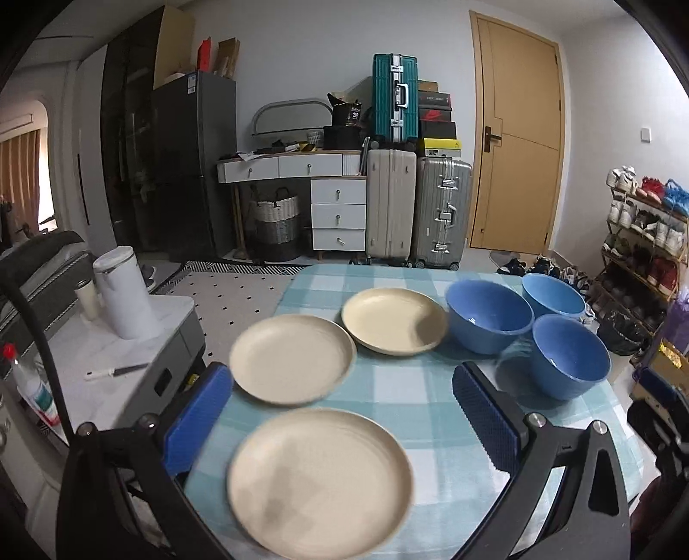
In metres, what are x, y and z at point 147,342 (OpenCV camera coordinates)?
(-0.494, 0.143, 0.528)

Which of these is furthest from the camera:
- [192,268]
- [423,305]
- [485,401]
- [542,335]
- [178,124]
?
[192,268]

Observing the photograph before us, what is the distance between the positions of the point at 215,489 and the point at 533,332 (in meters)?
0.470

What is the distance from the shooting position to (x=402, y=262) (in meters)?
1.671

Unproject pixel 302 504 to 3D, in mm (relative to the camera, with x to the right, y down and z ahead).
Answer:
(-42, 226, 204)

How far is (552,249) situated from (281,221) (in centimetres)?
240.7

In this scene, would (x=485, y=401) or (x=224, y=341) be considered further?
(x=224, y=341)

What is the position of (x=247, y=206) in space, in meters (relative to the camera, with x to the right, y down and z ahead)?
(-0.702, -0.593, 1.823)

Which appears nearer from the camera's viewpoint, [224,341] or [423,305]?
[423,305]

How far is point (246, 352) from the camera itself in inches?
15.48

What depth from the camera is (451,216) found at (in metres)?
1.477

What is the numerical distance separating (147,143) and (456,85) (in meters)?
2.364

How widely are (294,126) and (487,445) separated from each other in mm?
2058

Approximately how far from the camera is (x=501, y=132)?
5.085 feet

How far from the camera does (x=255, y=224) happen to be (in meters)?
1.718

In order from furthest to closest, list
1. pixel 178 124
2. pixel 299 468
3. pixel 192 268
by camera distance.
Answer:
pixel 192 268
pixel 178 124
pixel 299 468

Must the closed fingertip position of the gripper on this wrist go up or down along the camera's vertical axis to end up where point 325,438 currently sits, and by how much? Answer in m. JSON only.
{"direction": "down", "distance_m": 0.146}

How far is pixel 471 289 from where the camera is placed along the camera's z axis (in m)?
0.461

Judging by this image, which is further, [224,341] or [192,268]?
[192,268]

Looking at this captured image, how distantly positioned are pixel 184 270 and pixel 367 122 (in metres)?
1.605

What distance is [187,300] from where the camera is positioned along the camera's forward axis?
70.7cm

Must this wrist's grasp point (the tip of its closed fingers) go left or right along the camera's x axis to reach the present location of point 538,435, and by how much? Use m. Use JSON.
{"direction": "right", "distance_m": 0.058}

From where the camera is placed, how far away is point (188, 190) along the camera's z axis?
1525mm

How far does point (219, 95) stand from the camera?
1383mm

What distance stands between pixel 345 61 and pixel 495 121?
122.9cm

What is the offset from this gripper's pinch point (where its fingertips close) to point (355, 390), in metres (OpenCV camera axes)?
(0.018, 0.112, 0.223)

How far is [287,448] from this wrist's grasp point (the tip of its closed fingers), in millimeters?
212
